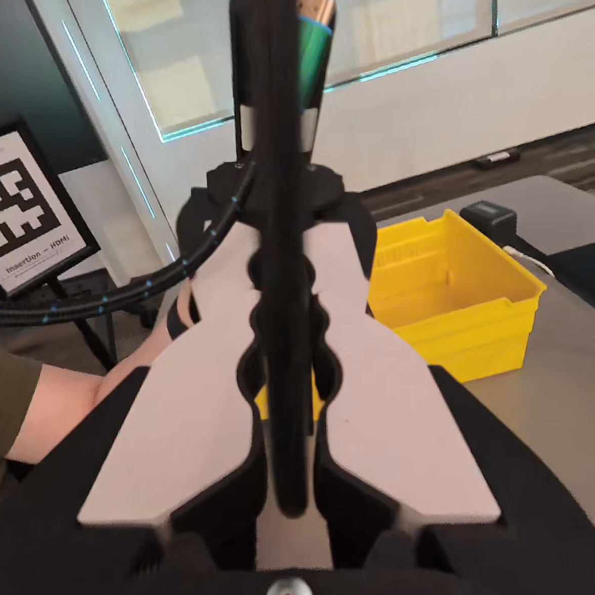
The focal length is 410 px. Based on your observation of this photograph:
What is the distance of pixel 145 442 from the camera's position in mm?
74

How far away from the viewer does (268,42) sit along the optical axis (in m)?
0.089

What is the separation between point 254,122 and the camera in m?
0.101

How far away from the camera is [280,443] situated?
135 millimetres

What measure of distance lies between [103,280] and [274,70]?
2825 millimetres

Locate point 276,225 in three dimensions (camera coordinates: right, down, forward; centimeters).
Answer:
(-0.6, -1.9, 11.0)

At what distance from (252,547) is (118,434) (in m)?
0.307

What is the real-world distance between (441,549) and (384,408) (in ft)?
0.094

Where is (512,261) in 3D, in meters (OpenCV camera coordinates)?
(0.207, -0.033, 0.398)

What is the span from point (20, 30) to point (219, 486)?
1566 millimetres

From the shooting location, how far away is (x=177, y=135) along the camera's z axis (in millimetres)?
2745

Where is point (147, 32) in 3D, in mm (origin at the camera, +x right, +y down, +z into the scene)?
(-893, -1561, 2512)

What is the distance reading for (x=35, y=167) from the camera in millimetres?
867

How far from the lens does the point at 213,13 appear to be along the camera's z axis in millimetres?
2506

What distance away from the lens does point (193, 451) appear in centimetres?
7.3

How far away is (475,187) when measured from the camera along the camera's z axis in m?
2.694
